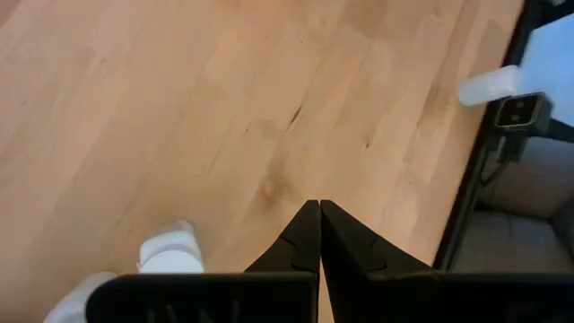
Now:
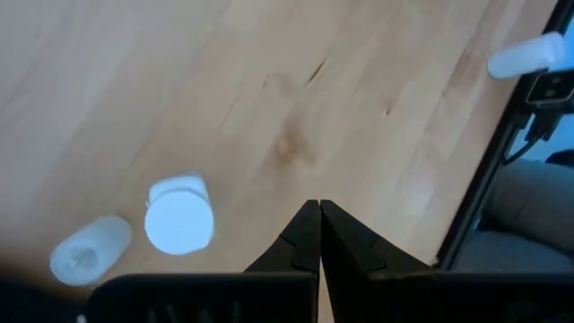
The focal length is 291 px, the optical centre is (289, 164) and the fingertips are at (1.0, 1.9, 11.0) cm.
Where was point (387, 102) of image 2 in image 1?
[365, 136]
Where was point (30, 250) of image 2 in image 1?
[26, 312]
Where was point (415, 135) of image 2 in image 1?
[396, 164]
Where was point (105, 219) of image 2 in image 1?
[97, 275]
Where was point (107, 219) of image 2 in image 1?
[98, 276]
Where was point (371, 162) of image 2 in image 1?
[355, 195]
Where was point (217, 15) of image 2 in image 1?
[199, 69]
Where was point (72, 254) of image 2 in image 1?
[63, 319]
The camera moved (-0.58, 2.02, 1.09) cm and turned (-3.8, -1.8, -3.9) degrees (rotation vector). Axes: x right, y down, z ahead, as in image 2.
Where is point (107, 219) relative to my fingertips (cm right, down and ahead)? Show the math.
Same point in image 1: (98, 276)
Lens distortion: small
Without the rotation = (98, 276) rotated by (3.8, 1.8, 3.9) degrees = (108, 240)
Parallax in y = 240 - 219 = 21 px
Pixels from centre = 240 - 164 = 76 px
Depth = (focal length * move down - pixels from centre * move ahead) / parallax = (291 * 2.02 - 76 * 1.09) / 21 = (587.82 - 82.84) / 21 = 504.98 / 21 = 24.0 cm
Right of the camera ~ -15.2 cm
Down from the camera ~ 4.6 cm
Offset = (right, down, depth) - fingertips = (-15.2, 4.6, 24.0) - (1.0, 1.9, 11.0) = (-16.2, 2.7, 13.0) cm
Would the fingertips close on that exact spot? no
